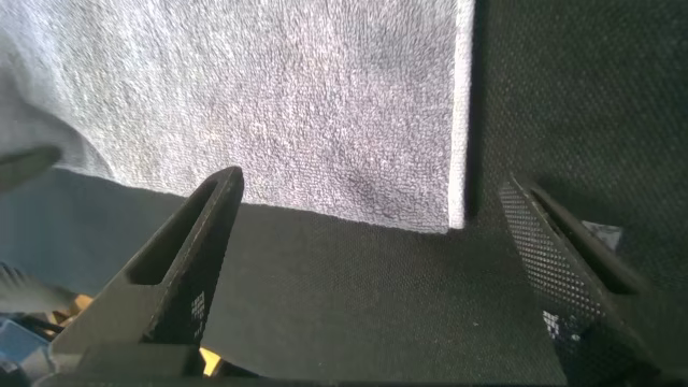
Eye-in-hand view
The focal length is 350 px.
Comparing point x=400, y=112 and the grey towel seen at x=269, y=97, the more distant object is the grey towel seen at x=269, y=97.
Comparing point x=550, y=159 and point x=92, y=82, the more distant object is point x=92, y=82.
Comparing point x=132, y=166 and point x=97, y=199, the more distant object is point x=97, y=199.
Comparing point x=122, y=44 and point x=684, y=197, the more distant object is point x=122, y=44.
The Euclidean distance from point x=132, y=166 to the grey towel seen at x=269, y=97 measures 13.2 centimeters.
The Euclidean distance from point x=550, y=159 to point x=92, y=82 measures 25.9 centimeters.
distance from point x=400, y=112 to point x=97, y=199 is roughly 27.5 centimeters
